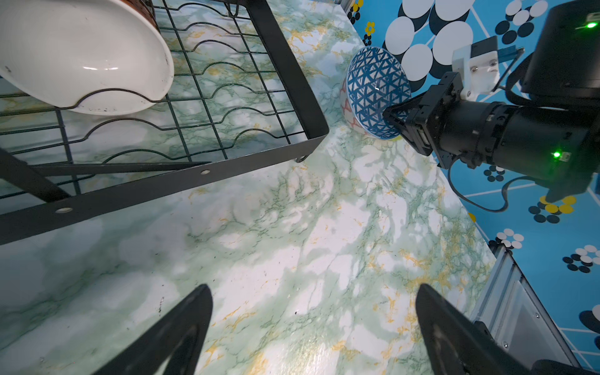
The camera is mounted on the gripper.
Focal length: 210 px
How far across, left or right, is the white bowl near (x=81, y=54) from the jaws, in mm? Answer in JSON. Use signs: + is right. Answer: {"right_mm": -226}
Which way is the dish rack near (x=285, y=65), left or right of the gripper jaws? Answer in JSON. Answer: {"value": "left"}
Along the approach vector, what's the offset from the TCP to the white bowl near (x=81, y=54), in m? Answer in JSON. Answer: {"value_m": 0.173}
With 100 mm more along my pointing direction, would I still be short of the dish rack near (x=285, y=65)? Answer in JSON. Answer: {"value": true}
